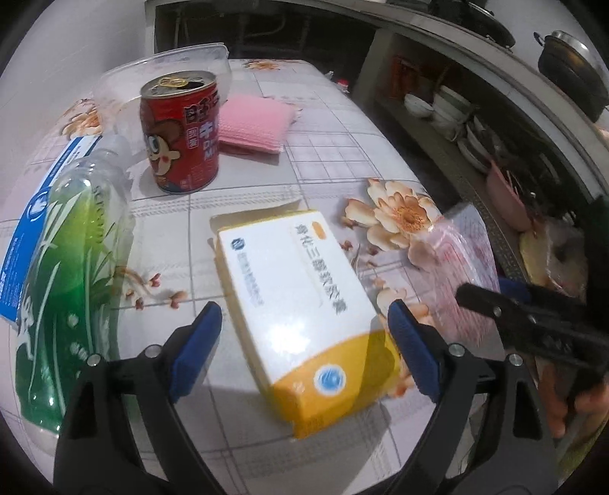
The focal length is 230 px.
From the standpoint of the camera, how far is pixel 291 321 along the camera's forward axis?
0.369ft

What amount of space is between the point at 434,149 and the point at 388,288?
0.717 meters

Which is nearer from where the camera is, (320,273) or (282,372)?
(282,372)

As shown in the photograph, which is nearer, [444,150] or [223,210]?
[223,210]

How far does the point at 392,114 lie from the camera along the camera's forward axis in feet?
2.670

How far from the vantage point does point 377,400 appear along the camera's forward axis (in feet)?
0.406

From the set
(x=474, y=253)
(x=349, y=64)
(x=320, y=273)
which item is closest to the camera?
(x=320, y=273)

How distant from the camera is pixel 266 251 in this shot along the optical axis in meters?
0.130

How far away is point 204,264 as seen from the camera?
15.1 cm

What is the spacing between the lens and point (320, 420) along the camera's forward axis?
91mm

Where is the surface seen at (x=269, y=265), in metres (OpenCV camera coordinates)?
(-0.020, 0.013, 0.126)

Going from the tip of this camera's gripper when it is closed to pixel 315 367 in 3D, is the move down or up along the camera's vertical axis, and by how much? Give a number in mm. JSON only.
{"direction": "down", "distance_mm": 25}

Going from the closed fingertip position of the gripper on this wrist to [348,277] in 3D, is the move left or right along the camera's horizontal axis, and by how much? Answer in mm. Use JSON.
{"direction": "right", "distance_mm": 25}

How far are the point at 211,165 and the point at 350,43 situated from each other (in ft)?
4.876

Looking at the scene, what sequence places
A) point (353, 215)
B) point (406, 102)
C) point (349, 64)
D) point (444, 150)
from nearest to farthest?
point (353, 215) → point (444, 150) → point (406, 102) → point (349, 64)

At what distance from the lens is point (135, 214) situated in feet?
0.512

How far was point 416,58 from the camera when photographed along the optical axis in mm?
712

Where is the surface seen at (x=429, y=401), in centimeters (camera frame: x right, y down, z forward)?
(9.2, 11.8, 12.6)

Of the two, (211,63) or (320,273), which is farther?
(211,63)

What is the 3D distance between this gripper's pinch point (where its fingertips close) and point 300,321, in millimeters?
18

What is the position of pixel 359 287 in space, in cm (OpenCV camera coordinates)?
(3.2, 2.6, 13.3)

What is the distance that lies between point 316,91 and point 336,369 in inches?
17.13

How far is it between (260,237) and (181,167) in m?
0.090

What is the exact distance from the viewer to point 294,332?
0.360ft

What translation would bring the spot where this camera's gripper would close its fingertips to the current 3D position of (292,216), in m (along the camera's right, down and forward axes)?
(-0.008, -0.051, 0.015)

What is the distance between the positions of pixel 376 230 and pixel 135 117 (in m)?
0.247

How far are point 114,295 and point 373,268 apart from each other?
0.647ft
